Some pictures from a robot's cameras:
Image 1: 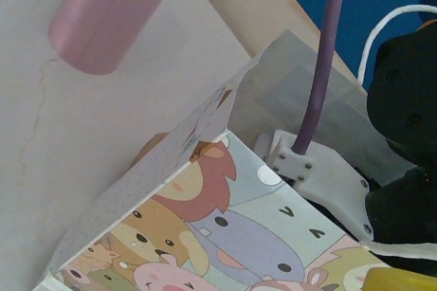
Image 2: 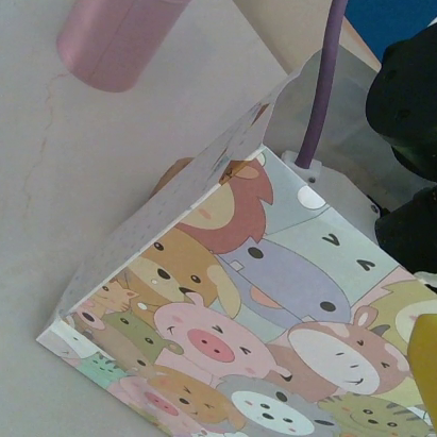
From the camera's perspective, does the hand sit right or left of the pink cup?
right
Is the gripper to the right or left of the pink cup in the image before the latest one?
right
